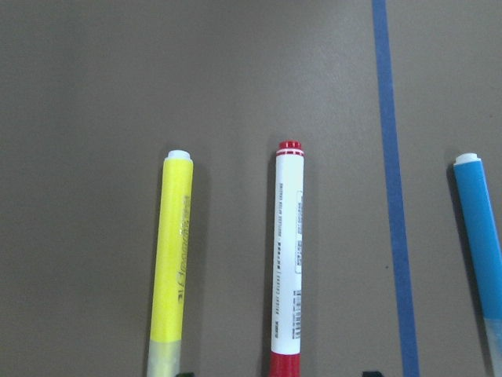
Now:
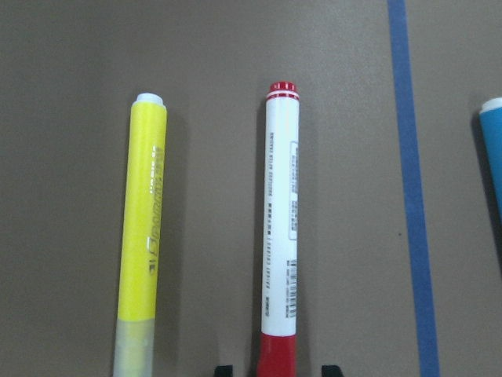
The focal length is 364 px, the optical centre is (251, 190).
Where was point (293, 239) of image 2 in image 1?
[299, 272]
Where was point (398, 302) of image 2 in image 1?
[385, 325]
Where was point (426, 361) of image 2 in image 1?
[408, 376]
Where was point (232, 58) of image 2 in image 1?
[247, 118]
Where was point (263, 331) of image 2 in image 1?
[272, 350]
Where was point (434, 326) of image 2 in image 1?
[416, 345]
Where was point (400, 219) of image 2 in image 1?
[387, 254]
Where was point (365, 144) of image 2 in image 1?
[357, 191]
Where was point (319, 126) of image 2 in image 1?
[319, 175]
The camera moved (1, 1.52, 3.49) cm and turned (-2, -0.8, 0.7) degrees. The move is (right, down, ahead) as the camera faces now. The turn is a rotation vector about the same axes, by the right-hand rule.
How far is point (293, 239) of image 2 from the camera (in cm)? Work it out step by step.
Match in image 1: (299, 272)
Lens distortion: small
With the camera's turn undone = (299, 272) rotated by (2, 0.8, -0.7) degrees = (305, 258)
Disparity in y = 258 - 239 = 19 px
Pixels from centre = 258 - 190 = 68 px
Depth = (focal length * move down - pixels from centre * move ahead) / disparity = (364 * 1.52 - 68 * 3.49) / 19 = (553.28 - 237.32) / 19 = 315.96 / 19 = 16.6 cm
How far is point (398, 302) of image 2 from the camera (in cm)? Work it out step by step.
Match in image 1: (385, 325)
Lens distortion: small
With the camera's turn undone = (385, 325) rotated by (2, 0.8, -0.7) degrees = (391, 310)
Disparity in y = 310 - 302 = 8 px, too small to triangulate
Depth by eye ≈ 17.6 cm
